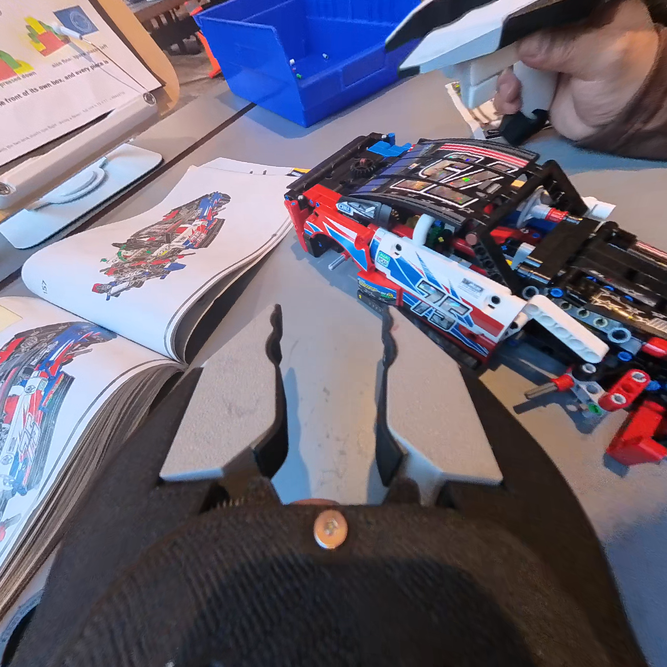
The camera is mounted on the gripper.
Q1. I need the actual distance from the grey tabletop at pixel (324, 360) to the blue bin at pixel (310, 61), not the on-screen one. [centimetres]
A1. roughly 63.9 centimeters

Q2. Figure out the depth difference between the blue bin at pixel (310, 61) and the closer grey tabletop at pixel (324, 360)
[centimetres]
A2. roughly 34.1 centimeters

Q3. Taking the open instruction booklet at pixel (155, 260) as the reference, how far behind it is the surface at (248, 93) in depth in centimetres?
A3. roughly 22.6 centimeters

Q4. How far apart are the surface at (89, 127) and the open instruction booklet at pixel (155, 260) in real space, point to point in centimetres?
A4. roughly 22.0 centimeters

Q5. Estimate depth: the surface at (9, 287). [centimetres]
A5. roughly 31.2 centimeters

Q6. What's the 3D distance the surface at (152, 320) to the surface at (9, 287) in centimetres?
A6. roughly 26.3 centimeters

Q7. distance camera the surface at (141, 222)
[centimetres]
A7. roughly 31.0 centimeters

